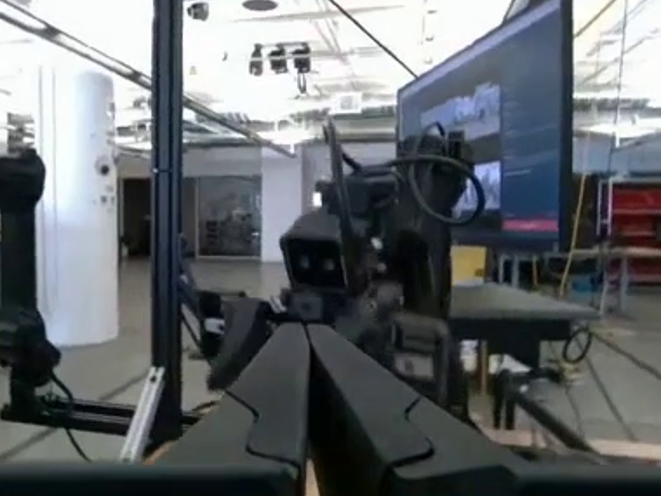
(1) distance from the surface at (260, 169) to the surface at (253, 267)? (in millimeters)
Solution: 857
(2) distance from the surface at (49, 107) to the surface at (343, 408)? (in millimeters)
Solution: 4696
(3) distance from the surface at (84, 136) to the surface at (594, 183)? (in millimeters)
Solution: 4360
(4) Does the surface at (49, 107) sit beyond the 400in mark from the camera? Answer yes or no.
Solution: no
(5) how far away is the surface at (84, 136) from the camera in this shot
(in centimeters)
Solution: 416.0
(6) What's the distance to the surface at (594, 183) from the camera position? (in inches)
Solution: 210.4
